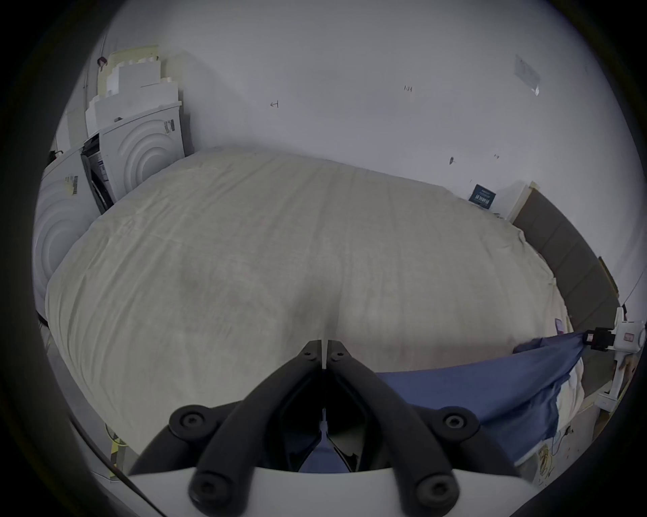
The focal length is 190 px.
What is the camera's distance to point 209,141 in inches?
36.51

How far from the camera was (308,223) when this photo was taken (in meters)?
0.453

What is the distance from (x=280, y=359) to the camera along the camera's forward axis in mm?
241

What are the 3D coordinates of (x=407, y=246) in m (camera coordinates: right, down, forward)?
(0.212, -0.031, 0.454)

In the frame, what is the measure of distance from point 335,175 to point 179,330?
0.712 meters

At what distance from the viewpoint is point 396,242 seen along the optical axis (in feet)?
1.502

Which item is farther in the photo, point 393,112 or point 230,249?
point 393,112

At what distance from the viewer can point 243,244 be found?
1.243 feet

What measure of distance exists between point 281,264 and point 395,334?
9.47 inches

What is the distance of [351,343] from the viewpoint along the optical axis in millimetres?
273

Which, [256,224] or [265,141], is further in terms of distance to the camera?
[265,141]

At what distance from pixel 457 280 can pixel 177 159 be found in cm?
146.2

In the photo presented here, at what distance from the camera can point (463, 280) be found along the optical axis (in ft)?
1.319

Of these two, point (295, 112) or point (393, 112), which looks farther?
point (295, 112)

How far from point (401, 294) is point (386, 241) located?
6.04 inches

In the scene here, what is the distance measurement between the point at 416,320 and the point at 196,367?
14.62 inches

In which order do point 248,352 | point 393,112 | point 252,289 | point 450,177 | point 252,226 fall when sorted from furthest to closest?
point 450,177, point 393,112, point 252,226, point 252,289, point 248,352

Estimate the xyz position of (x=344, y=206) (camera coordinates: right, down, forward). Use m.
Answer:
(0.060, -0.153, 0.540)

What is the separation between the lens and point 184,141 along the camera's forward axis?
0.913 m

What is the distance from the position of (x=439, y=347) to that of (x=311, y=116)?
41.33 inches

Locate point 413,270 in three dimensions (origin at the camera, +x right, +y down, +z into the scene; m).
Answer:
(0.200, 0.025, 0.399)

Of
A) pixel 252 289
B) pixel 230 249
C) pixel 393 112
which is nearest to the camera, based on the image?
pixel 252 289

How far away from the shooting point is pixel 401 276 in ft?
1.250
